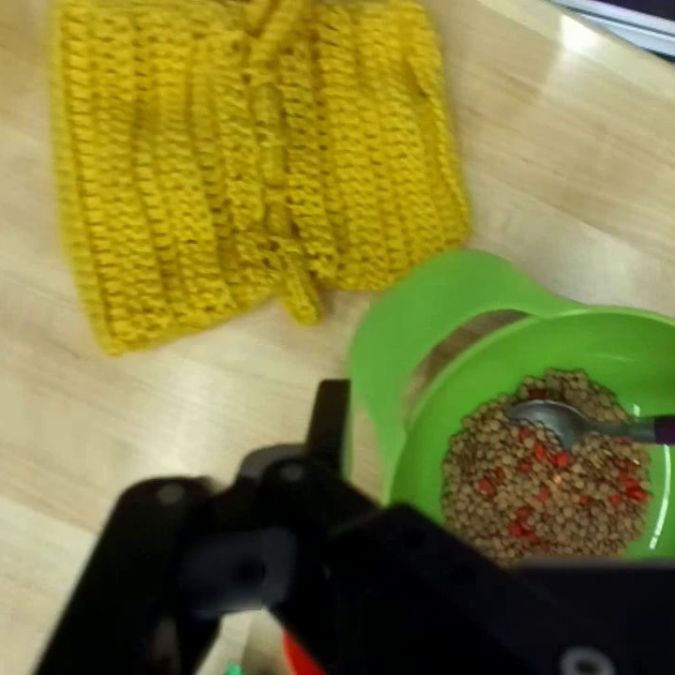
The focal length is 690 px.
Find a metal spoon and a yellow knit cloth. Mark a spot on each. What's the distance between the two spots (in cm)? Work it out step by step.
Metal spoon: pixel (667, 429), depth ~ 31.4 cm
Yellow knit cloth: pixel (255, 156), depth ~ 32.1 cm
Gap across the image ~ 22.8 cm
Depth gap = 32.1 - 31.4 = 0.7 cm
Distance = sqrt(gap across the image**2 + depth gap**2) = sqrt(22.8**2 + 0.7**2) = 22.8 cm
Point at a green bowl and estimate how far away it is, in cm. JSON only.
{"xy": [643, 354], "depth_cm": 33.7}
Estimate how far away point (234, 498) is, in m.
0.116
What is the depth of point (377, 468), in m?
0.368
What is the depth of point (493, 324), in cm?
31.2
